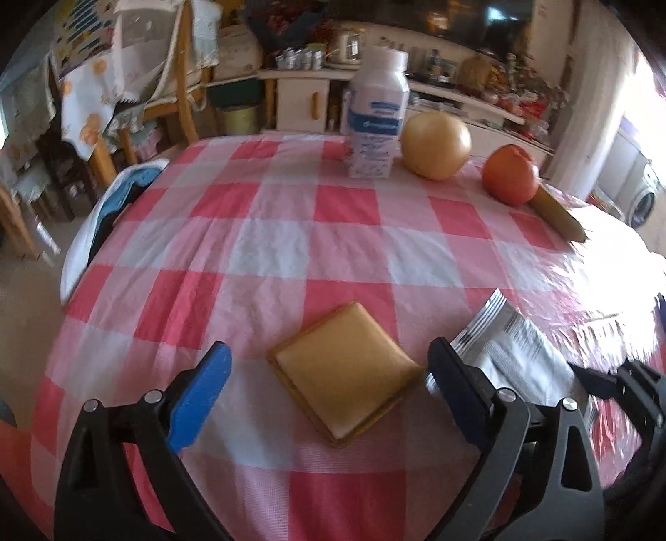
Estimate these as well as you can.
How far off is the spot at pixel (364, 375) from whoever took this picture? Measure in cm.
11.6
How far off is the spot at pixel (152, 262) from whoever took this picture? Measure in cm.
16.3
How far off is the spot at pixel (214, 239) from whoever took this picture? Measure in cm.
18.1
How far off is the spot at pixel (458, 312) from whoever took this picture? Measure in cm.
15.2
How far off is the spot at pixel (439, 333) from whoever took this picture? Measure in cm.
14.2
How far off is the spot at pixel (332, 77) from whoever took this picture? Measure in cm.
92.4
